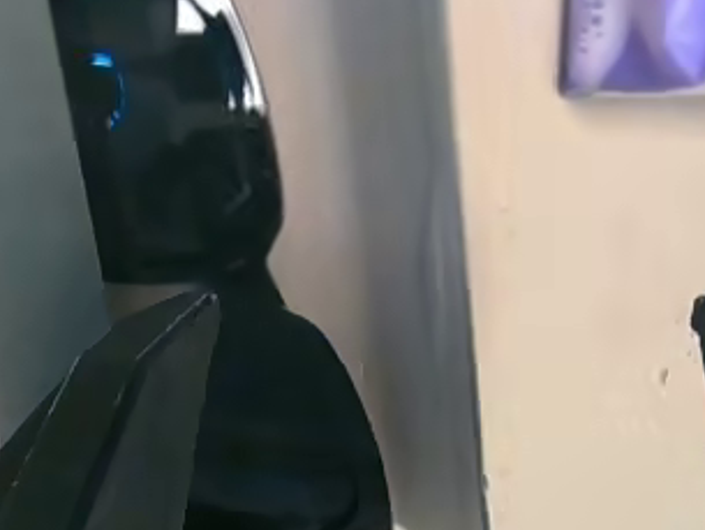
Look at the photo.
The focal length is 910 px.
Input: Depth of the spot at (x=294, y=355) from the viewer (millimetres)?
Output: Close to 182 mm.
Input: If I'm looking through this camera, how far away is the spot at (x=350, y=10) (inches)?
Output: Somewhere near 7.1 in.
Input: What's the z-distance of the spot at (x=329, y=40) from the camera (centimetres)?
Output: About 18.6 cm.
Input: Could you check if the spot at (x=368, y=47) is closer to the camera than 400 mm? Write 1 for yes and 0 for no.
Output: 1
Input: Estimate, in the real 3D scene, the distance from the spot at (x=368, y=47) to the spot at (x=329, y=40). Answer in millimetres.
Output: Approximately 12 mm.
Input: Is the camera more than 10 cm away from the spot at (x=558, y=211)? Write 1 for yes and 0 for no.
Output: 1
